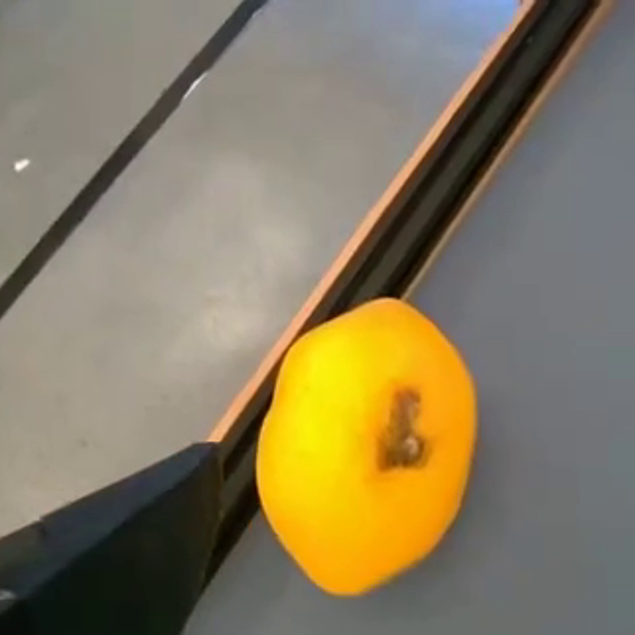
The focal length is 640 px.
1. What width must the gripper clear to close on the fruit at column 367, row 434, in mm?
About 73 millimeters, judging by the image.
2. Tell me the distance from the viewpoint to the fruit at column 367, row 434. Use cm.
About 17.8 centimeters.
